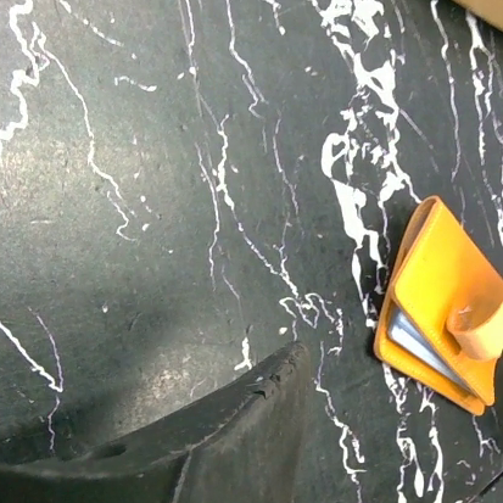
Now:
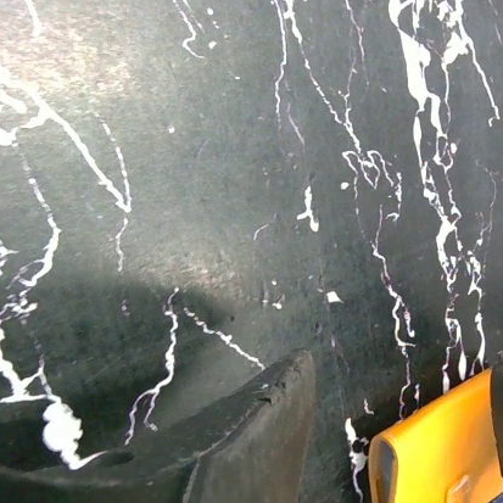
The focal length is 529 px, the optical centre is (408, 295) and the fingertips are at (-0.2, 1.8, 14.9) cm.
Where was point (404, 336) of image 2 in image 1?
[354, 463]
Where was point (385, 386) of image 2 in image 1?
out of view
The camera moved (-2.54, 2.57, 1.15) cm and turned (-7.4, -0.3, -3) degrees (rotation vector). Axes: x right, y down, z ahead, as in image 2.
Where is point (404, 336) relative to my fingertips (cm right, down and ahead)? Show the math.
In image 1: (354, 463)
Lens distortion: small
With the camera's turn undone = (354, 463) rotated by (7.4, 0.3, 3) degrees = (352, 387)
Shift in x = 352 - 404 = -52 px
Pixels from centre = 352 - 408 = -56 px
Depth = (focal length * move right - pixels from centre * move ahead) / shift = (529 * (-2.54) - (-56) * 1.15) / (-52) = (-1343.66 - (-64.4)) / (-52) = -1279.26 / (-52) = 24.6 cm
Right of the camera = (x - centre x) * depth / focal length = (404 - 408) * 24.6 / 529 = -0.2 cm
Down from the camera = (y - centre y) * depth / focal length = (336 - 295) * 24.6 / 529 = 1.9 cm
Offset = (right, down, depth) - fingertips = (-0.2, 1.9, 24.6) - (-0.2, 1.8, 14.9) = (0.0, 0.1, 9.7) cm
Between the fingers? no
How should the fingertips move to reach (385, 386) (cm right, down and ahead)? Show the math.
In image 1: out of view, so can't triangulate
Estimated depth: about 23.4 cm
Right of the camera = (x - centre x) * depth / focal length = (385 - 408) * 23.4 / 529 = -1.0 cm
Down from the camera = (y - centre y) * depth / focal length = (386 - 295) * 23.4 / 529 = 4.0 cm
Offset = (right, down, depth) - fingertips = (-1.0, 4.0, 23.4) - (-0.2, 1.8, 14.9) = (-0.8, 2.2, 8.5) cm
Between the fingers? no
